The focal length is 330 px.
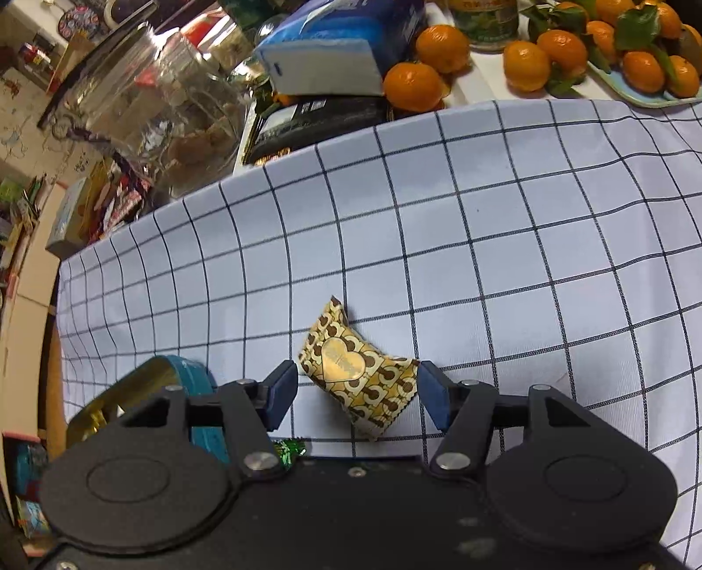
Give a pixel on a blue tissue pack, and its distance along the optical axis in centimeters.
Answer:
(334, 48), 18.7 centimeters

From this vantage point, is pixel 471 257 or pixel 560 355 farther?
pixel 471 257

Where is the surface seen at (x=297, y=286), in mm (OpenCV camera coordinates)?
(-43, -1, 223)

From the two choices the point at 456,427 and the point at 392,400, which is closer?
the point at 456,427

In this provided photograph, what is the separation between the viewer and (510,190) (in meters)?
0.18

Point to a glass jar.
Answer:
(145,101)

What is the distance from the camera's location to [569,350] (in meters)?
0.14

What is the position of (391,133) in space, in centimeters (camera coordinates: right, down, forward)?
(2.0, -10.0, 19.4)

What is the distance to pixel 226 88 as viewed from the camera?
29.1 centimetres

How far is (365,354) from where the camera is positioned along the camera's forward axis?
0.17 meters

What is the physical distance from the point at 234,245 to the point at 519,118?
0.23 meters

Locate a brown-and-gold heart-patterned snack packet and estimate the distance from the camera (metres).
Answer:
(360, 379), 0.165 metres

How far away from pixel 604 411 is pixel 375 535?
15.2 centimetres

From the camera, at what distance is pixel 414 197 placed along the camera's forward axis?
0.670 ft

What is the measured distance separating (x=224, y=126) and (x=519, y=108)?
271 mm

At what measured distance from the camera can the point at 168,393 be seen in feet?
0.26

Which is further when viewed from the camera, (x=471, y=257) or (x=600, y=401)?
(x=471, y=257)

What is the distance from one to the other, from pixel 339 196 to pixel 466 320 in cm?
11.7

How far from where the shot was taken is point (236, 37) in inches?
12.61

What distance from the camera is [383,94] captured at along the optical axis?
216mm

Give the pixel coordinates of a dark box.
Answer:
[316,119]
